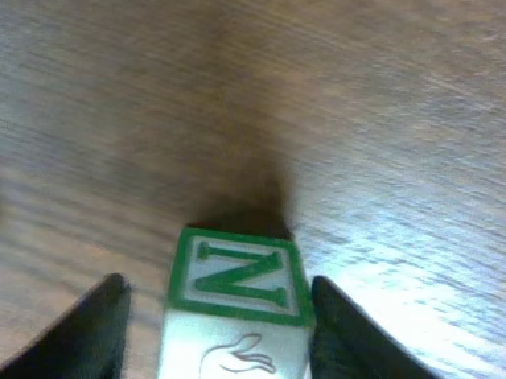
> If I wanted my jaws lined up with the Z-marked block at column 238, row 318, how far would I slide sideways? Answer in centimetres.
0.5 cm right
